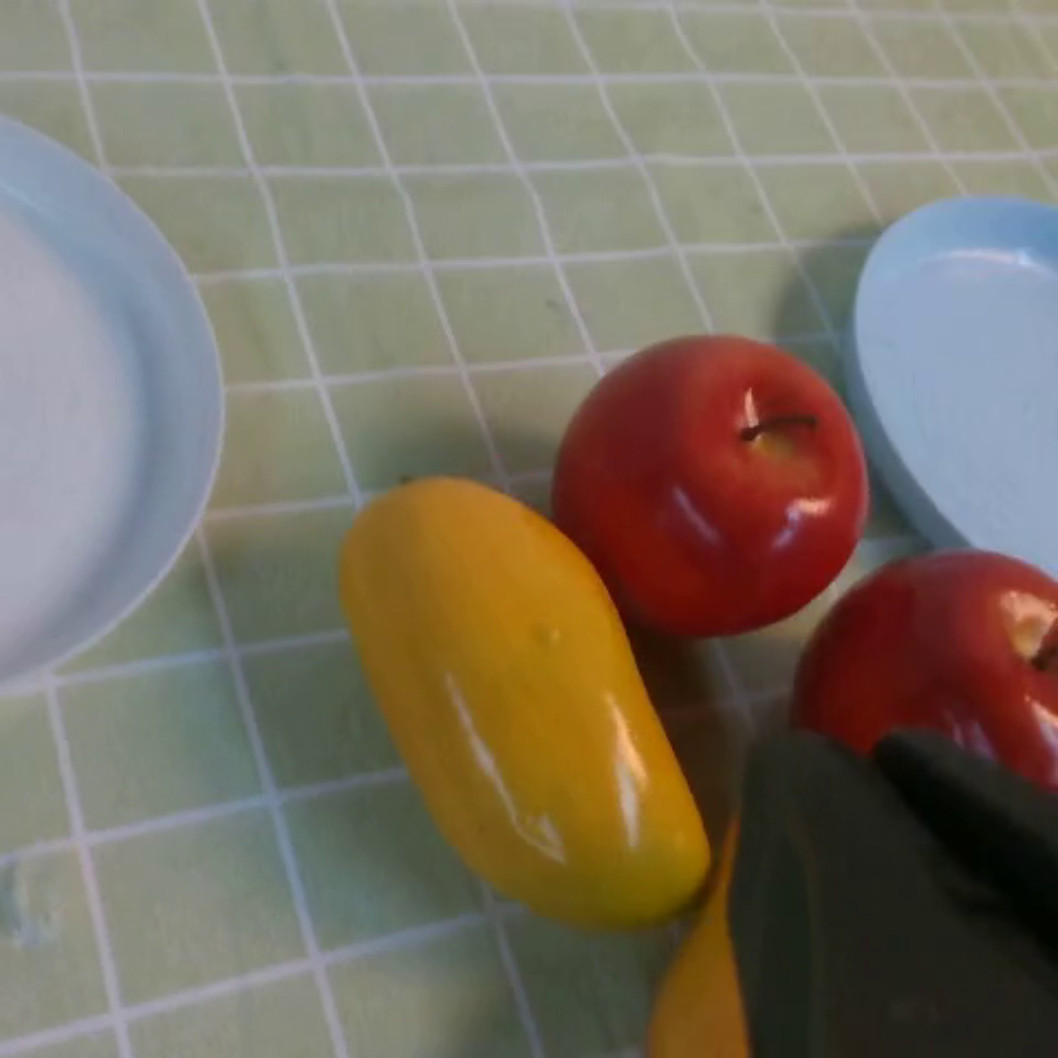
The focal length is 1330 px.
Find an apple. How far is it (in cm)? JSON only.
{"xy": [708, 468], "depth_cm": 33.1}
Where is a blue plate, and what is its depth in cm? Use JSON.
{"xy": [953, 358], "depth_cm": 47.7}
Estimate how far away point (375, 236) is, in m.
0.436
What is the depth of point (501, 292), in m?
0.439
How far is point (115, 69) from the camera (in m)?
0.440
